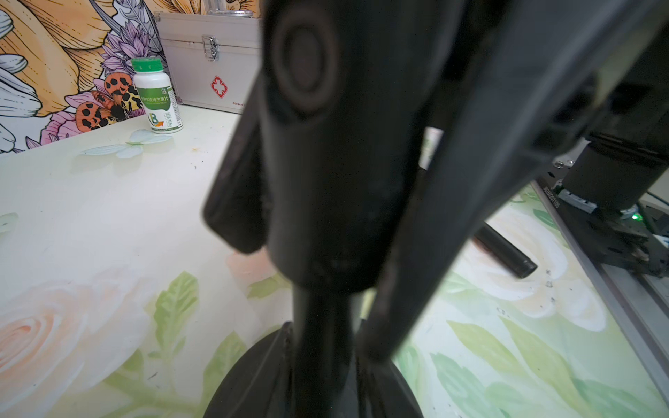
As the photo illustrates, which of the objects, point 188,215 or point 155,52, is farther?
point 155,52

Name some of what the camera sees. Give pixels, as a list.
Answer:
- short post (320, 325)
- black microphone clip (325, 163)

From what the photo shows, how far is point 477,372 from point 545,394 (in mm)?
37

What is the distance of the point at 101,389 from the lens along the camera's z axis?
0.438ft

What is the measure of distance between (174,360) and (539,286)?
0.280 meters

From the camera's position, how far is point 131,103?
505mm

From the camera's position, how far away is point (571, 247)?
23.5 cm

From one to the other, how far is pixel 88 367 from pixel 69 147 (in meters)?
0.380

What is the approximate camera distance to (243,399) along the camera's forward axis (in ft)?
0.212

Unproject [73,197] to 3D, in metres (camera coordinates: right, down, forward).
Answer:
(-0.293, -0.005, 0.270)

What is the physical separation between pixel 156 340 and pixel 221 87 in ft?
1.552

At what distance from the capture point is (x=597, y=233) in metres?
0.239

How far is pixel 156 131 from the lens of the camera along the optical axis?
41.3 cm

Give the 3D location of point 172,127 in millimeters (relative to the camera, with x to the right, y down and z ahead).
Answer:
(-274, -124, 415)

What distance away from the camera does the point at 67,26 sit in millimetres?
390

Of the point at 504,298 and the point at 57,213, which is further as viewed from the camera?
the point at 57,213

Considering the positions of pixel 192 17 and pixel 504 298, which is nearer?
pixel 504 298

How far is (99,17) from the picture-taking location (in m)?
0.425
